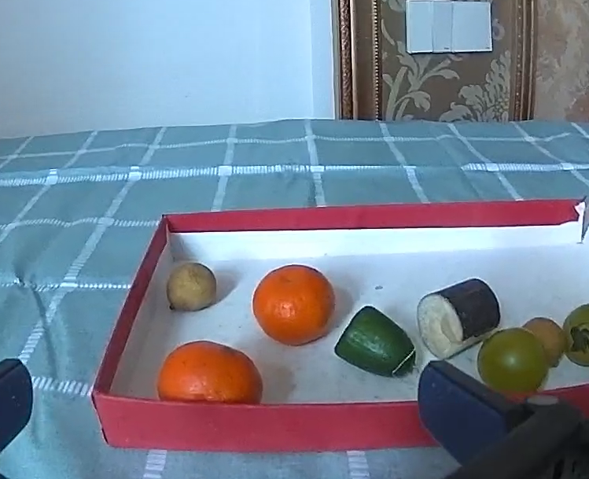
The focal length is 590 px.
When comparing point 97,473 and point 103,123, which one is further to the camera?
point 103,123

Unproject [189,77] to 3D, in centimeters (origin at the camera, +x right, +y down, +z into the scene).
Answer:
(-16.9, -26.7, 92.8)

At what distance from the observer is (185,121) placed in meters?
0.955

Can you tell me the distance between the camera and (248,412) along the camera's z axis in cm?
23.2

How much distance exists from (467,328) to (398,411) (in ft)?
0.257

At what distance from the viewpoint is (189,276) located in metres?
0.339

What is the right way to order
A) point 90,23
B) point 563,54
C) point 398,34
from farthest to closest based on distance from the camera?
point 563,54, point 398,34, point 90,23

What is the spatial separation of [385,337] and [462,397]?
168 mm

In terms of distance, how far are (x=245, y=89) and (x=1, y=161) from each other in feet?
1.499

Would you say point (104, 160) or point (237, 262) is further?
point (104, 160)

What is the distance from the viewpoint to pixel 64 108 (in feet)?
2.909

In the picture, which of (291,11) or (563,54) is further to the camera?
(563,54)

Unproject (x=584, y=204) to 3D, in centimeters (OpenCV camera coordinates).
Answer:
(22.0, -2.4, 40.3)

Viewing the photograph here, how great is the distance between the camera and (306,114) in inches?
39.86

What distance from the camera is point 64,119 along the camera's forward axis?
0.893m

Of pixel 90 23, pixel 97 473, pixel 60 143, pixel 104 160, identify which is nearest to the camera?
pixel 97 473

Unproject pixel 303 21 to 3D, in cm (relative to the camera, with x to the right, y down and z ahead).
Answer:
(2.0, -36.7, 94.6)

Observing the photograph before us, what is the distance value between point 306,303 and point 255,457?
3.44 inches

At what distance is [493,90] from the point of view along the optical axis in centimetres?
101.3

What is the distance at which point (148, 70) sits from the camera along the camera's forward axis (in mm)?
904

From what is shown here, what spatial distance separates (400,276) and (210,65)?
665 millimetres

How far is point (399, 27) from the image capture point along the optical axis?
910 mm

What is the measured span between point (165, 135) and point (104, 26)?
0.998 ft
